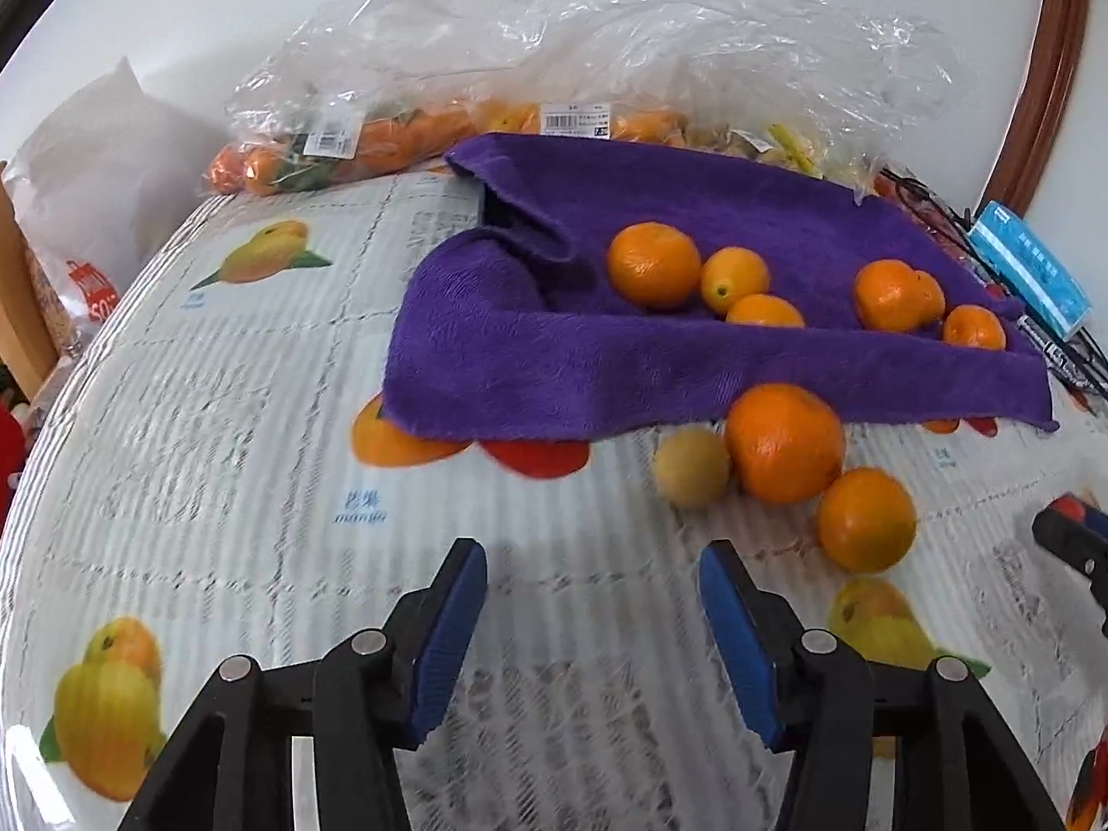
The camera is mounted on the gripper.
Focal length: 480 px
Guess how far the purple towel is from the lens. Roughly is fine.
Answer: Approximately 6 inches
is the small yellowish fruit over 0.5 inches wide
Return a boolean.
Answer: True
Looking at this photo, what's the depth of the small yellowish fruit? Roughly is fine.
Answer: Approximately 5 inches
